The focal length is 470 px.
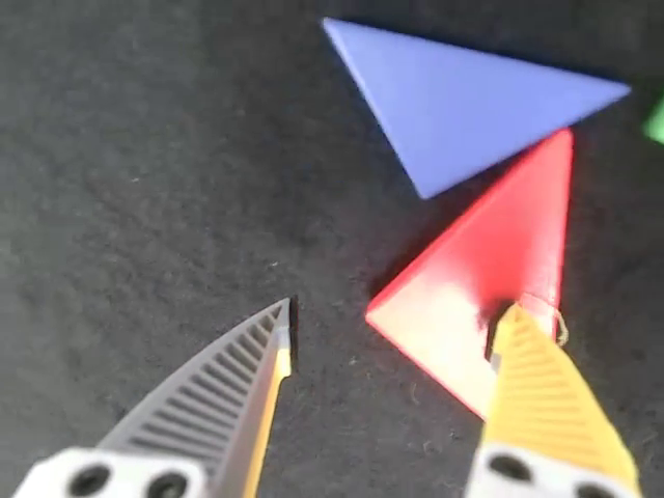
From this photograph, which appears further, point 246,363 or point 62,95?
point 62,95

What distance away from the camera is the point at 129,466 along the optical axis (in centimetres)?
7.1

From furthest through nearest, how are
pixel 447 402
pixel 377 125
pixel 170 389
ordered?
pixel 447 402 → pixel 377 125 → pixel 170 389

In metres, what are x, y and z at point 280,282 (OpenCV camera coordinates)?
(-0.011, 0.011, 0.134)

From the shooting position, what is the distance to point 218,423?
8.5 cm

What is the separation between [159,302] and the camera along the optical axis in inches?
5.75

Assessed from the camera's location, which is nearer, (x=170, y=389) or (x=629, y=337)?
(x=170, y=389)

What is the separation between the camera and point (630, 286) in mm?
113

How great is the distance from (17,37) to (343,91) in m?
0.093

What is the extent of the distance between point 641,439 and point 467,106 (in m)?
0.101

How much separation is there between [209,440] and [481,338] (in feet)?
0.254

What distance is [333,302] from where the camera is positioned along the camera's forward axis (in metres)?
0.133

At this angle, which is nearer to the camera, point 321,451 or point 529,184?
point 529,184

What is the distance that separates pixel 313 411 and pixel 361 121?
89mm

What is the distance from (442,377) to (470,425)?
0.018 m

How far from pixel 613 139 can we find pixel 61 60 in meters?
0.139

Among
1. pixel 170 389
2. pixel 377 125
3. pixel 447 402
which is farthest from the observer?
pixel 447 402

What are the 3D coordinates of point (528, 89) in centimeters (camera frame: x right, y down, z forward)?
(4.6, -3.4, 10.4)

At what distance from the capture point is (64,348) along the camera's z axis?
0.163 metres

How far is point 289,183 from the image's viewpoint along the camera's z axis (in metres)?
0.123

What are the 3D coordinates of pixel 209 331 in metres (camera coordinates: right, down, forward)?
(-0.034, 0.027, 0.145)

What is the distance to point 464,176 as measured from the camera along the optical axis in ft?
0.374

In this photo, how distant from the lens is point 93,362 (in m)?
0.162
